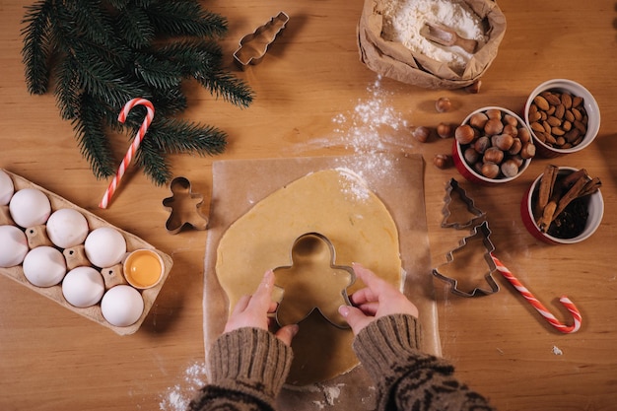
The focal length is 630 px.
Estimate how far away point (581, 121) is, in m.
0.701
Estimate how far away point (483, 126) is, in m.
0.686
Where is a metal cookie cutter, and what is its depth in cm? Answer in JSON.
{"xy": [313, 281], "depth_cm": 68.6}
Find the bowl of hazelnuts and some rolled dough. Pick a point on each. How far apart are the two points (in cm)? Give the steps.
Bowl of hazelnuts: at (492, 146), depth ≈ 67.9 cm
Rolled dough: at (275, 241), depth ≈ 70.2 cm
Offset across the image ≈ 25.8 cm
Depth offset = 70.2 − 67.9 = 2.3 cm
Straight-line distance = √(offset across the image² + depth offset²) = √(25.8² + 2.3²) = 25.9 cm
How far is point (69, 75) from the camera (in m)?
0.674
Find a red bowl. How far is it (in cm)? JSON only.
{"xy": [470, 170], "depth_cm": 67.9}
